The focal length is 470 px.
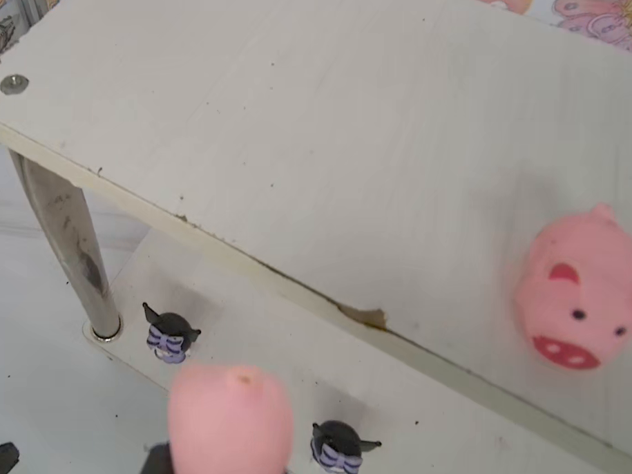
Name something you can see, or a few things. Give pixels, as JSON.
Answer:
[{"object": "pink pig", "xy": [229, 431]}]

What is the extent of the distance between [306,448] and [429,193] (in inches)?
11.25

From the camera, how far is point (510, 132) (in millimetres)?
227

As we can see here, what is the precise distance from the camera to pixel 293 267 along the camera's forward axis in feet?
0.550

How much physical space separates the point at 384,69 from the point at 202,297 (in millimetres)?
294

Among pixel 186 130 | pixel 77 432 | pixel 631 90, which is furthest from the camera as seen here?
pixel 77 432

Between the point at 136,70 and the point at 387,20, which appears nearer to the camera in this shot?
the point at 136,70

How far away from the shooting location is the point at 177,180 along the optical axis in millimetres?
174

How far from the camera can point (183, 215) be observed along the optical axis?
0.167 m

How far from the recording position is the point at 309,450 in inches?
16.22

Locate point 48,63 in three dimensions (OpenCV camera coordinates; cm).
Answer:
(-12.2, -7.5, 18.7)

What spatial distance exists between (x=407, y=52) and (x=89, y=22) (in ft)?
0.521

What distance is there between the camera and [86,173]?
0.167 m

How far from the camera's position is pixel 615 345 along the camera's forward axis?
0.530ft

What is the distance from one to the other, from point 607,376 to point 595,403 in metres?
0.011

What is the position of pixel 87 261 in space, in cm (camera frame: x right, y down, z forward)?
(-16.1, 1.6, 30.1)

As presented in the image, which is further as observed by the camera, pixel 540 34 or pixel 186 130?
pixel 540 34

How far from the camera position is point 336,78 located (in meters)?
0.222
